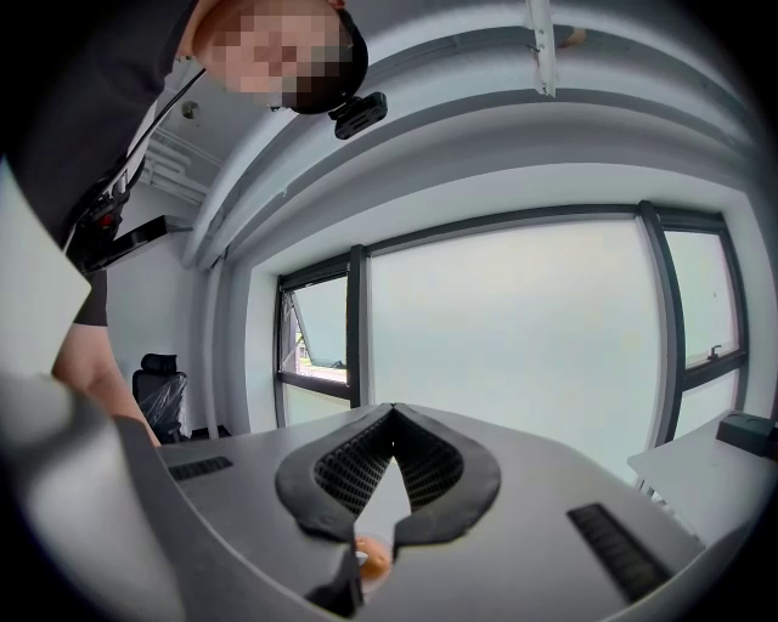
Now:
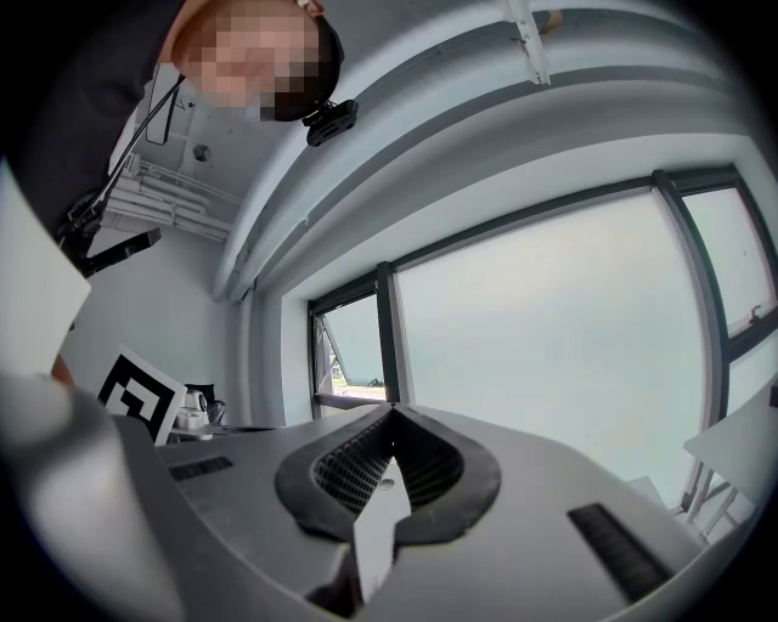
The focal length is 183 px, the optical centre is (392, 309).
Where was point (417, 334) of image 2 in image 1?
[384, 321]
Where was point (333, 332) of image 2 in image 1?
[301, 310]
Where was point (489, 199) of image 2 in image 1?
[472, 198]
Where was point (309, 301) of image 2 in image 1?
[279, 276]
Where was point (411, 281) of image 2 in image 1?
[384, 267]
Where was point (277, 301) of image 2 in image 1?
[247, 273]
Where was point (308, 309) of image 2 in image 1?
[277, 284]
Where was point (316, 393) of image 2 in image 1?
[279, 370]
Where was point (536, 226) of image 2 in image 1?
[515, 232]
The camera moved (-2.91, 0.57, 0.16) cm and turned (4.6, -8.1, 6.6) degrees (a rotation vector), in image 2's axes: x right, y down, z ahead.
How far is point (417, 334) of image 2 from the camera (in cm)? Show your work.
In image 1: (384, 321)
Lens distortion: small
Corrected for the turn = (384, 321) rotated by (-4.6, 8.1, -6.6) degrees = (412, 335)
Shift in x = 412 − 417 = -5 px, too small to triangulate
Depth by eye ≈ 99.9 cm
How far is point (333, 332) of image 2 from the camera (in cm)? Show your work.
In image 1: (301, 310)
Lens distortion: small
Corrected for the turn = (301, 310) rotated by (-4.6, 8.1, -6.6) degrees = (332, 333)
Shift in x = 332 − 333 = -1 px, too small to triangulate
Depth by eye ≈ 158.3 cm
